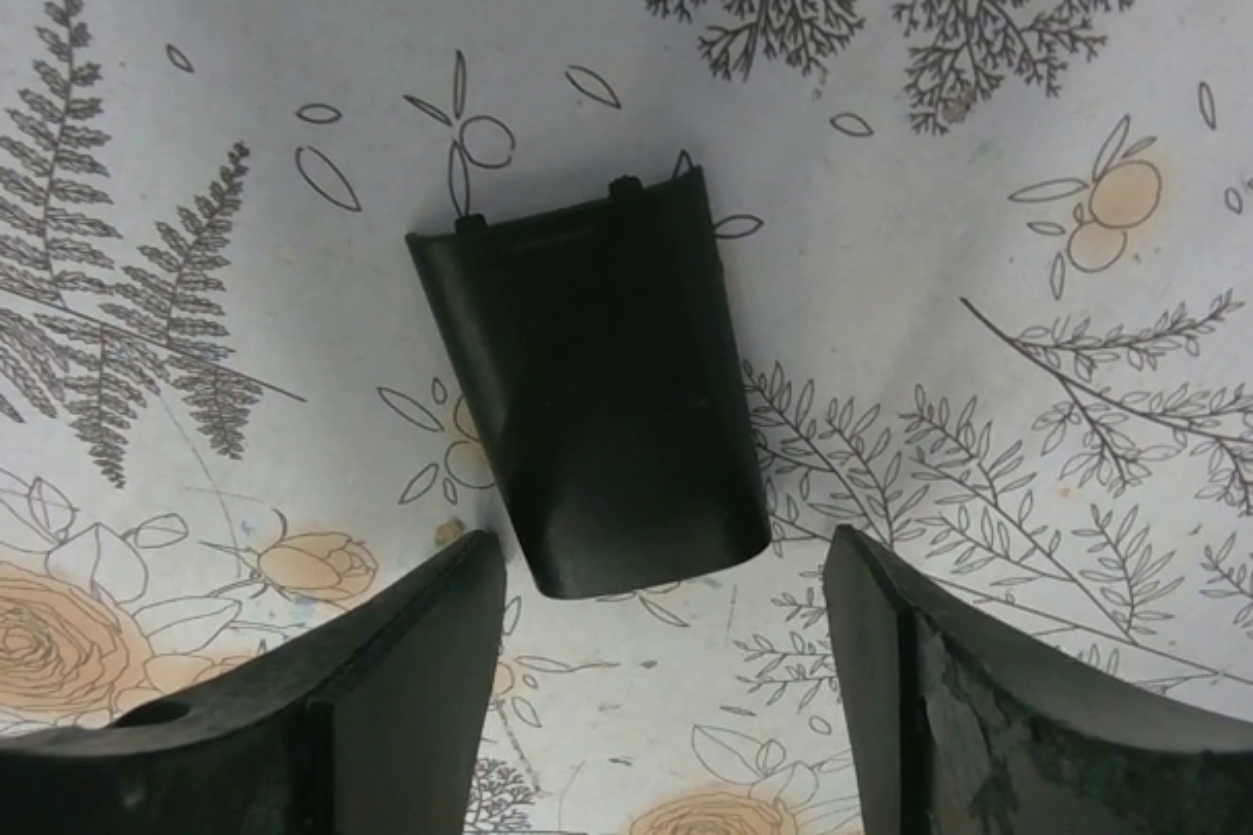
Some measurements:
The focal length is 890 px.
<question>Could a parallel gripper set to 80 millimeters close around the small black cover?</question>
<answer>Yes.</answer>
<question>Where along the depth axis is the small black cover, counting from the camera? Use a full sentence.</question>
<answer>The small black cover lies at roughly 116 millimeters from the camera.</answer>
